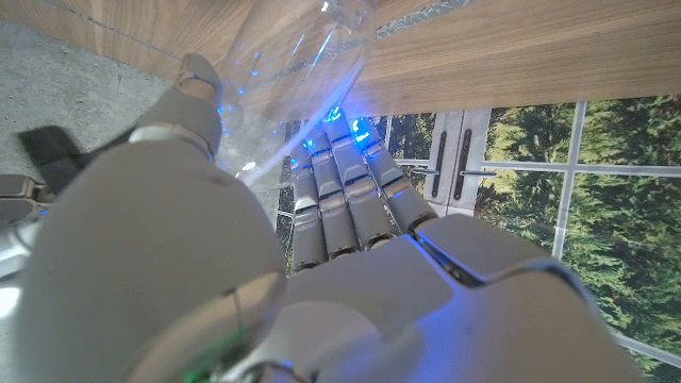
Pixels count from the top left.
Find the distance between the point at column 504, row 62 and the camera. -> Approximately 28.8 centimeters.
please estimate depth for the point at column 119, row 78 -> 60.2 centimeters.
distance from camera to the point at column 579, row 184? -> Around 33.5 centimeters.
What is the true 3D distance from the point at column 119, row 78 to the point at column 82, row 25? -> 19.8 centimeters
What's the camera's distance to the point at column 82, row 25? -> About 42.7 centimeters.
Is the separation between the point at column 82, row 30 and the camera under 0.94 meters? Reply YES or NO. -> YES
